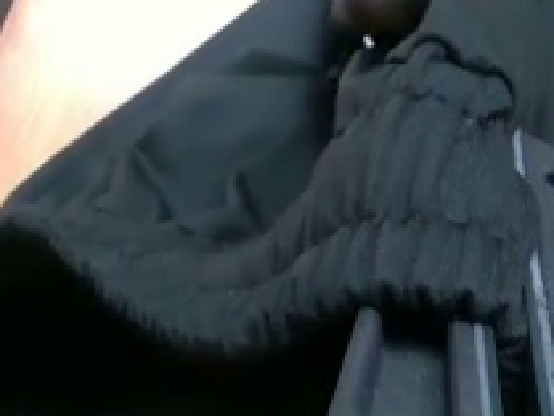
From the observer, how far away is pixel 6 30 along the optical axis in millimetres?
798

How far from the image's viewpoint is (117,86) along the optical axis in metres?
0.807

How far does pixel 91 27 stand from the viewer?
2.642 ft

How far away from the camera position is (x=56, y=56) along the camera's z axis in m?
0.800

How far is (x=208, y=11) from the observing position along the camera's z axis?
0.820m
